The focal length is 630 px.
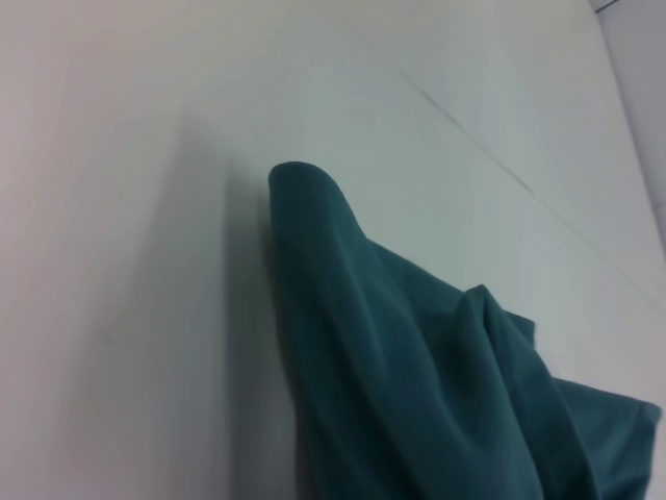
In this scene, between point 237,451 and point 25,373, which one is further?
point 237,451

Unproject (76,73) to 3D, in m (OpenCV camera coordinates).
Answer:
(-0.084, -0.061, 0.215)

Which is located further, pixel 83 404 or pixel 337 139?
pixel 337 139

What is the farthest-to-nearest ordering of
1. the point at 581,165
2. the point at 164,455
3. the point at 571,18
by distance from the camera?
the point at 571,18 → the point at 581,165 → the point at 164,455

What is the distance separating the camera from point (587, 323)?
0.533 m

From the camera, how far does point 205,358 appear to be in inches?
8.53

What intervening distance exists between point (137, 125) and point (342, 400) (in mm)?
126

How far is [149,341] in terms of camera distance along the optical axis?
7.96 inches

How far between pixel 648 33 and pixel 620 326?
0.623 meters

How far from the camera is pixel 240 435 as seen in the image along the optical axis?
21.7cm

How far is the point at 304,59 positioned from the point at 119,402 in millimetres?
208

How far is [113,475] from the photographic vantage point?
179 millimetres

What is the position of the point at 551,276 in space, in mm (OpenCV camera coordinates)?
(178, 18, 505)

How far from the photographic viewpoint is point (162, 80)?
0.804 feet

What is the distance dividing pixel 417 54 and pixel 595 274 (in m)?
0.290

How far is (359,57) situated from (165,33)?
0.495 ft

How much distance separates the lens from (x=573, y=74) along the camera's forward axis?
81.2 centimetres

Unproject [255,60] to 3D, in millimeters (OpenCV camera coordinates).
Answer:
(-33, -90, 296)

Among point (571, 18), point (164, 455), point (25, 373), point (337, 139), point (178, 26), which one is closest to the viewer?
point (25, 373)

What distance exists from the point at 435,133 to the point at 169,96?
22.6 cm

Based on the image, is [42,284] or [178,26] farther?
[178,26]

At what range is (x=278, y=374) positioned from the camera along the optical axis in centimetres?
24.1

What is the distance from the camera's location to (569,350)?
482 millimetres
